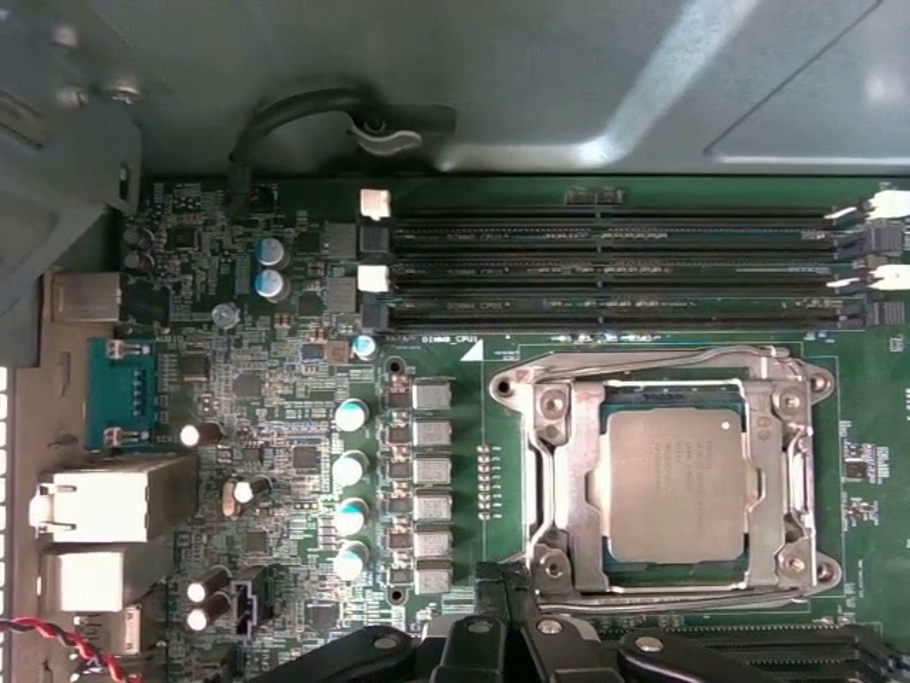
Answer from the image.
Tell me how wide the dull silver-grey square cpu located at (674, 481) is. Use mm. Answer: 40 millimeters.
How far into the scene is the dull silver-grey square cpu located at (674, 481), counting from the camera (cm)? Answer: 15.8 centimeters.
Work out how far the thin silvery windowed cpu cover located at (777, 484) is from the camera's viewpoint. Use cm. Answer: 16.0 centimeters.
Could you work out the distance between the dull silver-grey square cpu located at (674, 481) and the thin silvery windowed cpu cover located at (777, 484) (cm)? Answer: 3.1 centimeters.
